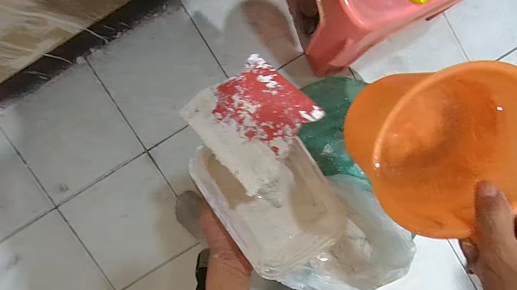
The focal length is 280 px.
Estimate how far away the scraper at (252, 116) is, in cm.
29.2
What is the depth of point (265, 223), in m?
0.30
